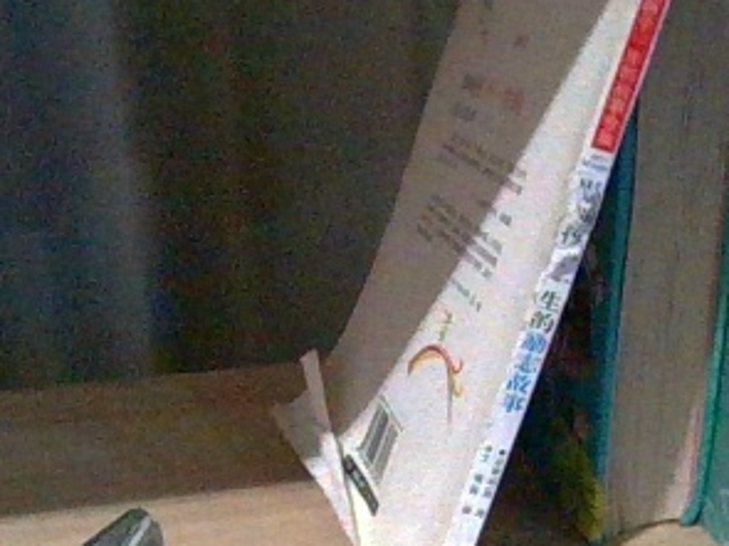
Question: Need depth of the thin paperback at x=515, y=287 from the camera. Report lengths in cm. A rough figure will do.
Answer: 25 cm

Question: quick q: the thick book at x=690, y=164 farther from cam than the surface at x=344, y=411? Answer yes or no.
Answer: no

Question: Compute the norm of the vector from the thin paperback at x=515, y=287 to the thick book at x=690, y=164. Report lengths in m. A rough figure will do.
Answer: 0.07 m

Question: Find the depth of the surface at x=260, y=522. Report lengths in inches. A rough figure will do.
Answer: 14 in

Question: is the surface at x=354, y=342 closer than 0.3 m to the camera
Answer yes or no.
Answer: no

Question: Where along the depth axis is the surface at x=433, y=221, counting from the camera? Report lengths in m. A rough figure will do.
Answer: 0.32 m

